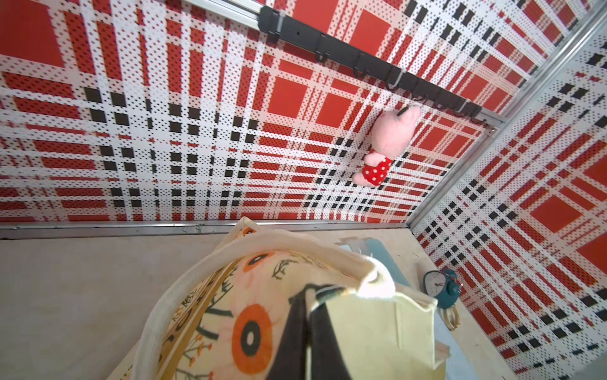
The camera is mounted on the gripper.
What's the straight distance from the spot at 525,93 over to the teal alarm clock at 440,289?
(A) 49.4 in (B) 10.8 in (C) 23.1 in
C

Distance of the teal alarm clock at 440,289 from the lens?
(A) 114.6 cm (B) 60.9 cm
B

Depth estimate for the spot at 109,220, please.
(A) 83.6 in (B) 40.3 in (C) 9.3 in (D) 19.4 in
D

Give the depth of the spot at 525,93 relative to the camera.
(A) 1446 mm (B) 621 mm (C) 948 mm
B

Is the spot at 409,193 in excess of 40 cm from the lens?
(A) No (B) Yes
B

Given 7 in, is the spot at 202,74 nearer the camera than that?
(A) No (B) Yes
A

